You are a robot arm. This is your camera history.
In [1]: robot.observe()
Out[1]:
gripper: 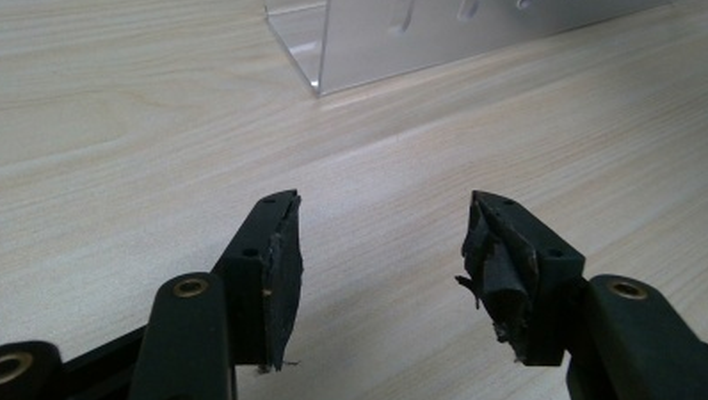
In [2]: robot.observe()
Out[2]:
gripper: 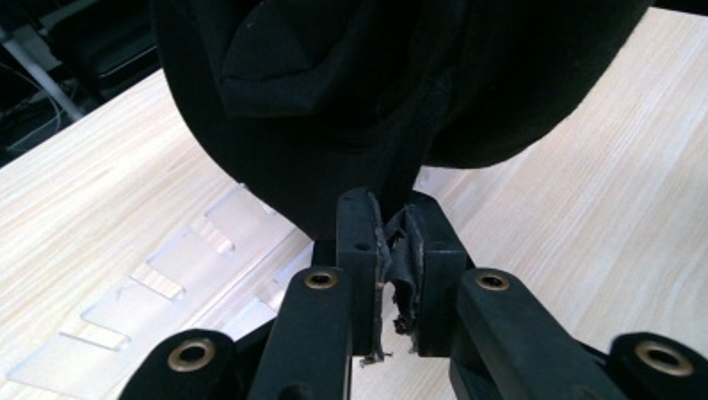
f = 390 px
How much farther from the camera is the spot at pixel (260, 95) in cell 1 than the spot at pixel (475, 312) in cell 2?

11 centimetres

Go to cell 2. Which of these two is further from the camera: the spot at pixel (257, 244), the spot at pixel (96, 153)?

the spot at pixel (96, 153)

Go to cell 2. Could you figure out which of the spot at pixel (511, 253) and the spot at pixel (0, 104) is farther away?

the spot at pixel (0, 104)

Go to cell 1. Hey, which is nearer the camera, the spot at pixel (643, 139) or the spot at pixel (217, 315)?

the spot at pixel (217, 315)

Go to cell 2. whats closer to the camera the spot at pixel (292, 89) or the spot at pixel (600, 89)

the spot at pixel (292, 89)

